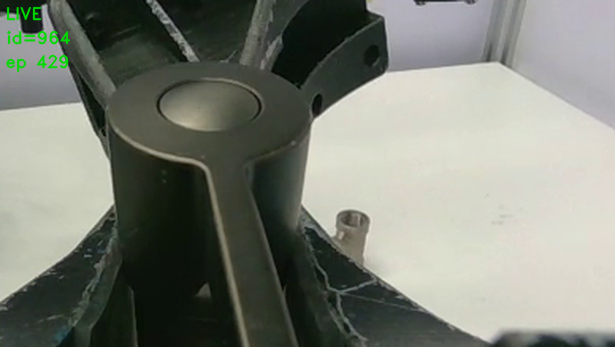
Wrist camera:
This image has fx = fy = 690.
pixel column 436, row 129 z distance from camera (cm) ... 78.1
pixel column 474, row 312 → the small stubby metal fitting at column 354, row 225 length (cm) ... 10.6
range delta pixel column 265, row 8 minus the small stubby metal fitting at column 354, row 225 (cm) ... -36.5
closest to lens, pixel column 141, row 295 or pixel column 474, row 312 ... pixel column 141, row 295
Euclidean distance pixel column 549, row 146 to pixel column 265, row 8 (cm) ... 65.8
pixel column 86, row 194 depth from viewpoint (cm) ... 60.4
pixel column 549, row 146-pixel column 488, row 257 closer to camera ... pixel column 488, row 257
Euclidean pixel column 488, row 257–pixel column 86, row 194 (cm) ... 34.9
